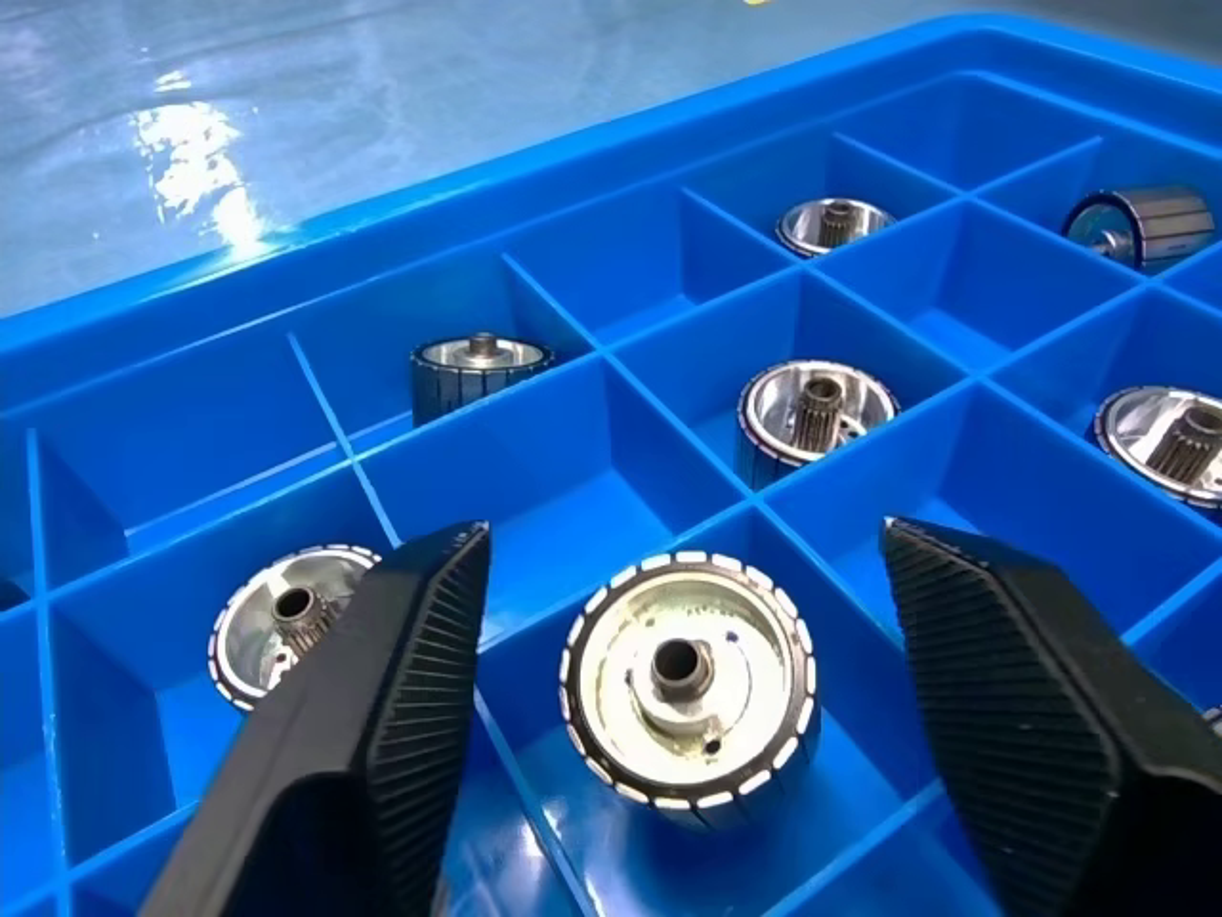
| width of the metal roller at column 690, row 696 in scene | 0.04 m |
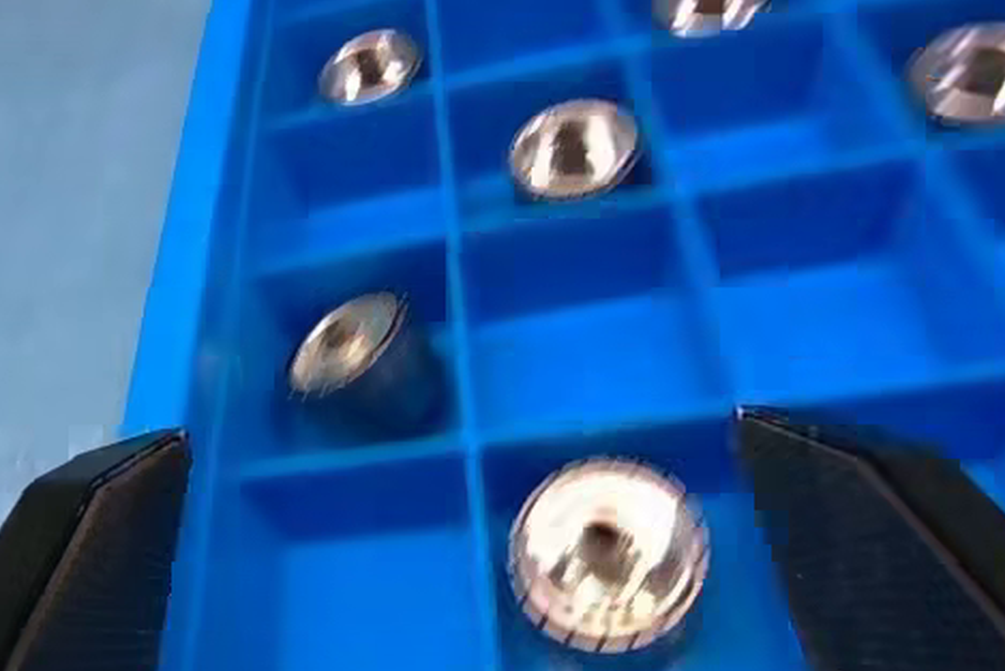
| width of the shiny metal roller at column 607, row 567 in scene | 0.04 m |
